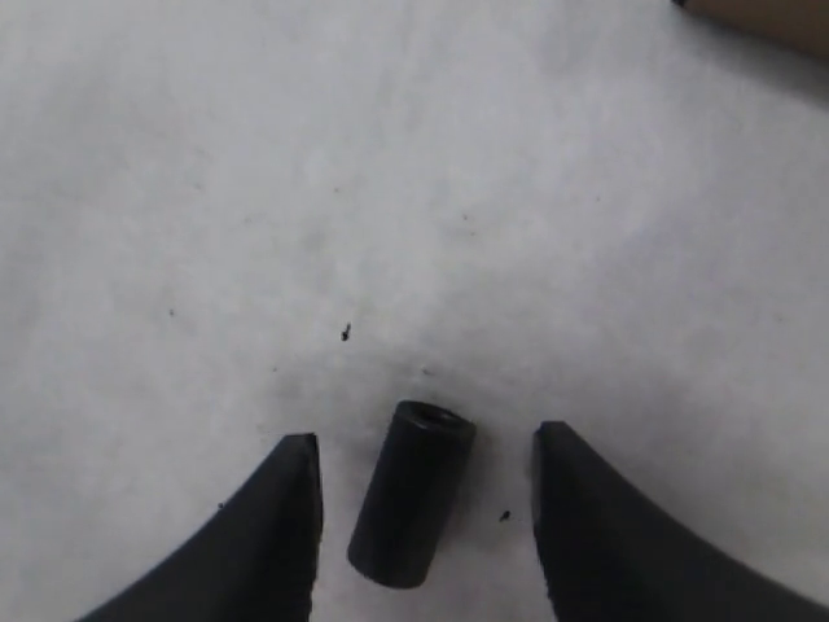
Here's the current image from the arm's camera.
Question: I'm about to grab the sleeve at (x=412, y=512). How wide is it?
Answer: 0.017 m

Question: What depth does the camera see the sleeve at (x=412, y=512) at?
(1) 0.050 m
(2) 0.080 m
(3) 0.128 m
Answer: (3)

